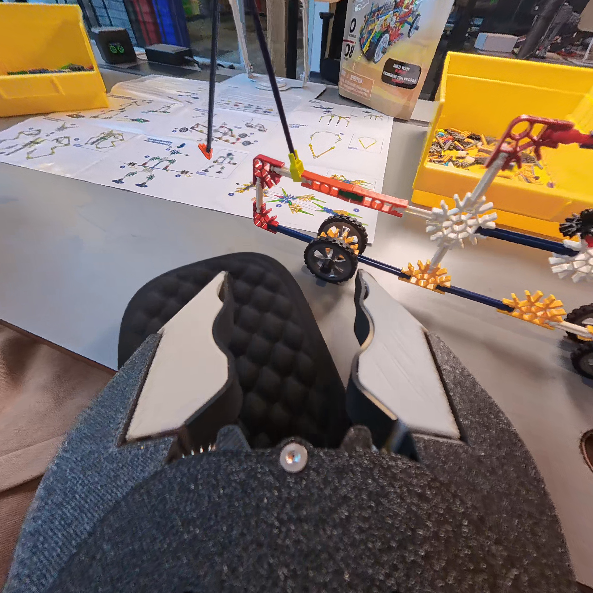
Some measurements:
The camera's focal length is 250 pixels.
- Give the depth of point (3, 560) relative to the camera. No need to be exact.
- 0.13 meters
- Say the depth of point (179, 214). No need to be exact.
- 0.27 meters
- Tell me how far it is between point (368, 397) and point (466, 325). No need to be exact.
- 0.18 meters
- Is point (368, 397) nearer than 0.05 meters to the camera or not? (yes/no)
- no
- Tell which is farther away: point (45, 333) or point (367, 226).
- point (367, 226)
